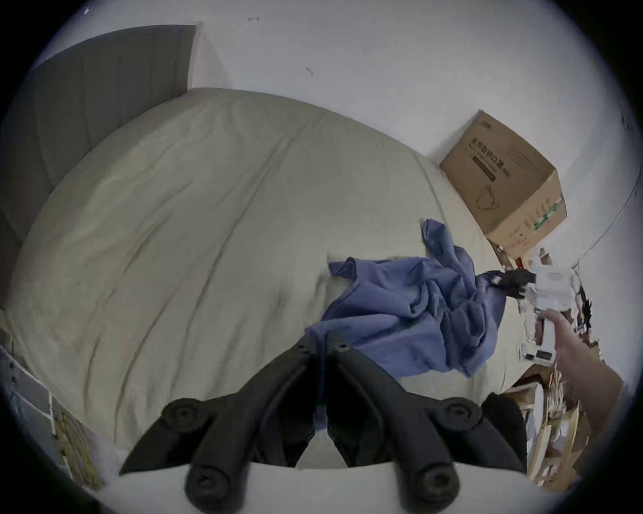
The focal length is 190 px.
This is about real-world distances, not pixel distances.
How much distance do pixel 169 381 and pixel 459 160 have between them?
140.7 cm

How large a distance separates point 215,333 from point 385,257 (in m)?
0.281

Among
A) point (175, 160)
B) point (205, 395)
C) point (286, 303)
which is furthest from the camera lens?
point (175, 160)

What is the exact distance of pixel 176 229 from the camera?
0.698 ft

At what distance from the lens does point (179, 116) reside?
37.3 cm

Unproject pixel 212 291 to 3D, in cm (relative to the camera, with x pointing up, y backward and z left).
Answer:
(-3.9, -19.4, 12.3)

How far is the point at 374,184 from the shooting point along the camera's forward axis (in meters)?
0.457

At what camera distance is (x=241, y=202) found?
276mm

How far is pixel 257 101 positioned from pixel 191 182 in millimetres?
596

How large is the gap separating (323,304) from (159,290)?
0.200 m

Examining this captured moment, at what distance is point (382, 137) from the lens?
0.797 m

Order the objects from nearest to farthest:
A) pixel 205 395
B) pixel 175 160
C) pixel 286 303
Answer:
pixel 205 395 < pixel 286 303 < pixel 175 160

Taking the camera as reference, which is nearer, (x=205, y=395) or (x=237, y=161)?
(x=205, y=395)

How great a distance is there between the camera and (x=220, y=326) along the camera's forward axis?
0.178 meters

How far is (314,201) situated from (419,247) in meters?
0.240

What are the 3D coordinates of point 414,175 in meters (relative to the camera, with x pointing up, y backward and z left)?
(0.310, -0.640, -0.356)

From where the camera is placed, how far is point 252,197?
0.951 ft

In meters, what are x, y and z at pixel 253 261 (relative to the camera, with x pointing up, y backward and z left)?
(-0.006, -0.234, 0.085)

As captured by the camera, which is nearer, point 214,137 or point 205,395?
point 205,395

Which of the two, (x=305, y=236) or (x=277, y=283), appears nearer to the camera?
(x=277, y=283)

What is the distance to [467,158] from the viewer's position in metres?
0.807

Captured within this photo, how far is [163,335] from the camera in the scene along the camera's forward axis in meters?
0.148

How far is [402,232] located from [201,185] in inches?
15.61
